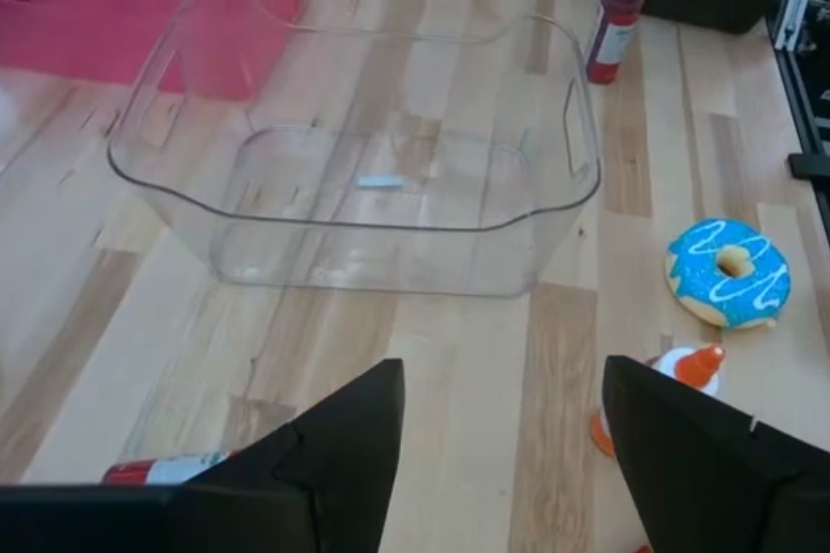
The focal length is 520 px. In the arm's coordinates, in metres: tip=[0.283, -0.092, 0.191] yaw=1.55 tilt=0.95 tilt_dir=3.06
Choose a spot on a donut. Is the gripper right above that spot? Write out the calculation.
Donut: at (726, 266)
Spot straight below the gripper: (454, 536)
Error right in the image ~ 0.190 m
Error up in the image ~ 0.170 m
Image right, in the arm's axes = (cos(yaw), sin(yaw)) = (cos(1.55), sin(1.55)) = (0.021, 1.000)
Image up, in the arm's axes = (-sin(yaw), cos(yaw)) = (-1.000, 0.021)
Move = error right * image right + error up * image up = 0.190 * (0.021, 1.000) + 0.170 * (-1.000, 0.021) = (-0.166, 0.194) m
Target = tip + move = (0.283, -0.092) + (-0.166, 0.194) = (0.117, 0.102) m
Distance to move = sqrt((-0.166)**2 + 0.194**2) = 0.255 m
Lined up (within 0.02 m)? 0.255 >= 0.02, so no
